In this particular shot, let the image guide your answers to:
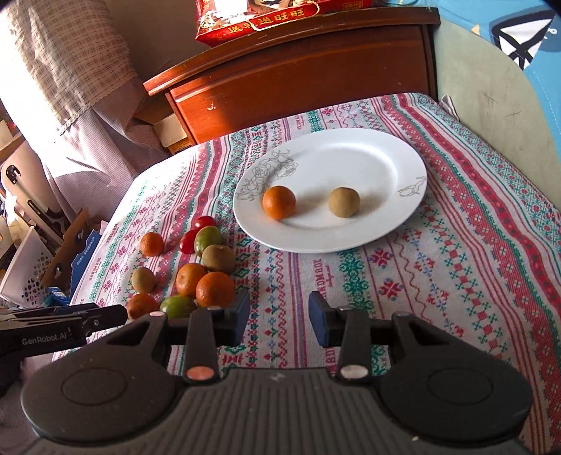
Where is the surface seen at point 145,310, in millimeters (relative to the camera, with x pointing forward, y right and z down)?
(208, -119, 67)

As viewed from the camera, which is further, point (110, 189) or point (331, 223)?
point (110, 189)

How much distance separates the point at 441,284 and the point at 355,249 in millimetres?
75

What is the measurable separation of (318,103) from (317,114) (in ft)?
0.080

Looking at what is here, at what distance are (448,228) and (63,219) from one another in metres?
0.974

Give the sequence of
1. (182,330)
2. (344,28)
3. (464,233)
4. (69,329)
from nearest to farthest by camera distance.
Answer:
1. (182,330)
2. (69,329)
3. (464,233)
4. (344,28)

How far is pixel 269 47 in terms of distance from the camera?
0.313 m

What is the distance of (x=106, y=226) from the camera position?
545mm

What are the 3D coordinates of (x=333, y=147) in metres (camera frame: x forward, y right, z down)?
(0.308, 0.070, -0.111)

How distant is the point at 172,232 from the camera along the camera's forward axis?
30.6 cm

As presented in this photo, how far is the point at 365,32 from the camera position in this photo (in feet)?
0.915

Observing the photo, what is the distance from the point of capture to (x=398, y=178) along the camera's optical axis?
23.0 cm

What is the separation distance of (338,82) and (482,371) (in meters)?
0.414

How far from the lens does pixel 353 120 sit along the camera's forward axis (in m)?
0.344

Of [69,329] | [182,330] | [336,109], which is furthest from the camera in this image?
[336,109]

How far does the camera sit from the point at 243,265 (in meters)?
0.232

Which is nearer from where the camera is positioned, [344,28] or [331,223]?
[331,223]

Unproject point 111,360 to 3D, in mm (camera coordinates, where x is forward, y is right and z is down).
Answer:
(53, -44, 33)

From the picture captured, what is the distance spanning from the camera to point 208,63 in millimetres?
325

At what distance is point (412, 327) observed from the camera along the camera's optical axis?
0.077 meters

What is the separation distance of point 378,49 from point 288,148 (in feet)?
0.722

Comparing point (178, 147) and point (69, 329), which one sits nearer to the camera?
point (69, 329)

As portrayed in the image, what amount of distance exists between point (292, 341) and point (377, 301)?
6.5 cm
